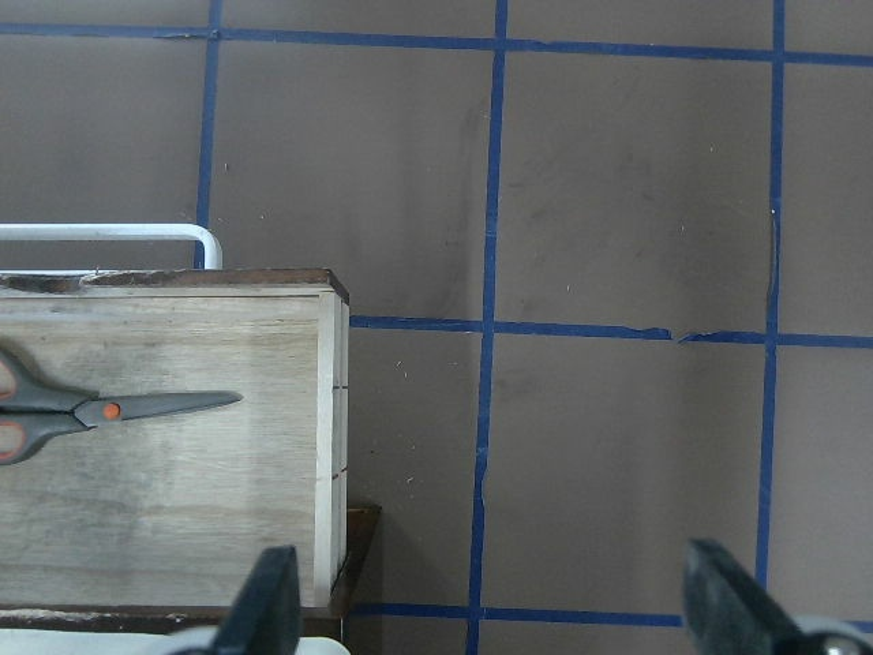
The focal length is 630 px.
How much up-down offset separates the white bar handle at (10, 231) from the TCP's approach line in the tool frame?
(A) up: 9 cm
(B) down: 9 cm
A
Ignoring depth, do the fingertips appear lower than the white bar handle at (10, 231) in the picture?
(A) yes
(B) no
A
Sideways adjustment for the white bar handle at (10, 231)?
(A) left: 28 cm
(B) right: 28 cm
A
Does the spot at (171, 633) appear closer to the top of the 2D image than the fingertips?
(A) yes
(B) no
B
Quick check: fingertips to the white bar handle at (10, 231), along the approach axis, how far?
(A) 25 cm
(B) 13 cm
A
